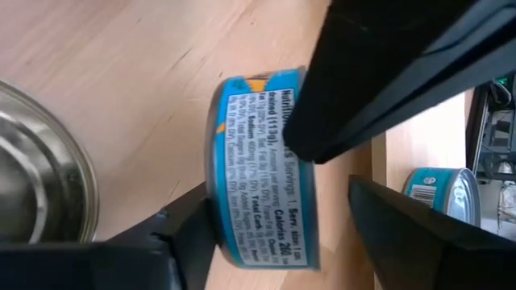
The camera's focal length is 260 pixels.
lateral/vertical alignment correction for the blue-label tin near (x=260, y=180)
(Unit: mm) left by 9 mm, up by 18 mm
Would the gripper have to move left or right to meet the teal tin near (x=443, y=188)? right
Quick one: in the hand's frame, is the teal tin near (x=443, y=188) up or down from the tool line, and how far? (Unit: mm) down by 44 mm
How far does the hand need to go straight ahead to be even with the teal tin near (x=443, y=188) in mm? about 77 mm
